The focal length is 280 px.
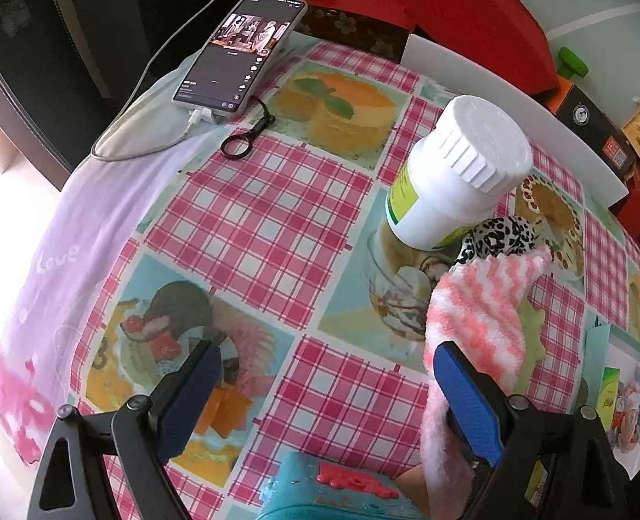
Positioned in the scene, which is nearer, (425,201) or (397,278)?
(425,201)

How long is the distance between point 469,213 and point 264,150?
0.15m

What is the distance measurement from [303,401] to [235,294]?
0.08 metres

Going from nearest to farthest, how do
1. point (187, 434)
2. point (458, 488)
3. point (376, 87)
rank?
point (187, 434) < point (458, 488) < point (376, 87)

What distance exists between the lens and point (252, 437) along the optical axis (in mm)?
138

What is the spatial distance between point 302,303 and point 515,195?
218 mm

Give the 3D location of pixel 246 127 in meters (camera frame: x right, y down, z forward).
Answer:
(-0.061, -0.110, 0.210)

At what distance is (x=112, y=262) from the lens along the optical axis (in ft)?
0.52

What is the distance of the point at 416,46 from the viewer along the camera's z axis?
0.868 feet

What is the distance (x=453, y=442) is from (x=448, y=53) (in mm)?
389

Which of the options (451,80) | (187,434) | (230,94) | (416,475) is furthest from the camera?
(451,80)

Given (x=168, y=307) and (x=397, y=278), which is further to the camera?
(x=397, y=278)

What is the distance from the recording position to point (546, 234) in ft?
0.67

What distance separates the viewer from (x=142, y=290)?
153mm

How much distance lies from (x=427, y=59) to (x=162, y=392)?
0.40 metres

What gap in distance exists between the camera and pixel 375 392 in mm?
153

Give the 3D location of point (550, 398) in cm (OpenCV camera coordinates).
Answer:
(18.9, 11.3, 15.2)

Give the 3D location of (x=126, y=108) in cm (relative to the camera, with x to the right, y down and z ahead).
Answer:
(-23.8, -18.7, 24.8)

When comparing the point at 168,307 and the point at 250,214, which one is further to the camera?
the point at 250,214

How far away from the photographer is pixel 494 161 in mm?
95

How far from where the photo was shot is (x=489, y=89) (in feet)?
0.85

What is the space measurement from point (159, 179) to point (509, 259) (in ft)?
0.83

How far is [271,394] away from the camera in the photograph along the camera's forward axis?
0.15 meters
